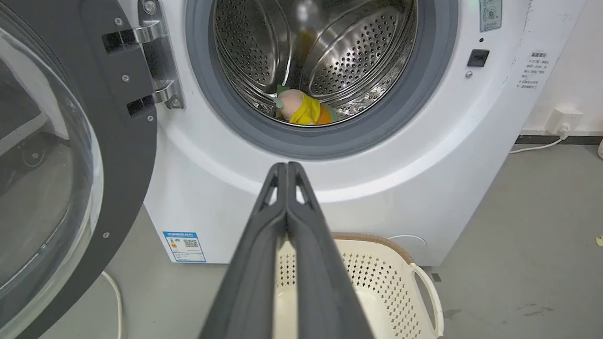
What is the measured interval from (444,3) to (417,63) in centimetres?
8.4

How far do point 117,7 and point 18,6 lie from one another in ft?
0.27

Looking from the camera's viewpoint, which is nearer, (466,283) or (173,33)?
(173,33)

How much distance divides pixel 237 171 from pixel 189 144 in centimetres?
9.0

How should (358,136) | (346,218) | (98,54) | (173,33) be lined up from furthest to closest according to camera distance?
(346,218) → (358,136) → (173,33) → (98,54)

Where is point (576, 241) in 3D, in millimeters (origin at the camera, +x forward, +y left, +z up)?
(697, -736, -194)

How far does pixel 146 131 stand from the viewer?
12.65 inches

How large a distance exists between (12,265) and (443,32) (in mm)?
549

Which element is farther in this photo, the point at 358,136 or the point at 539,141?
the point at 539,141

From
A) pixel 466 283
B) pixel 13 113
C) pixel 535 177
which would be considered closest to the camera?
pixel 13 113

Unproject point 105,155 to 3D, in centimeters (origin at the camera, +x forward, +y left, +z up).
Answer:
(28.3, 22.0, 1.5)

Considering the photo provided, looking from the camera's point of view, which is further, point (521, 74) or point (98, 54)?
point (521, 74)

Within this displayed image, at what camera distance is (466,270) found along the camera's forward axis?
2.088 feet

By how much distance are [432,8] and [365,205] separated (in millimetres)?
313

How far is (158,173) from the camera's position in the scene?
42.6cm

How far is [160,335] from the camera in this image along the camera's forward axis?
51.1cm

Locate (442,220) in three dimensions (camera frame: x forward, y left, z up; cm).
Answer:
(50.4, -26.4, -9.5)

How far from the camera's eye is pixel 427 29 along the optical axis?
0.33m

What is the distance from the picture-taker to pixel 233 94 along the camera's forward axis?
0.39 metres

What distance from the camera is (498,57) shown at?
33.2 centimetres

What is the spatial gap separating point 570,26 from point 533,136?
3.019 ft

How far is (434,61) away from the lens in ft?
1.10

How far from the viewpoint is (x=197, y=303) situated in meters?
0.56
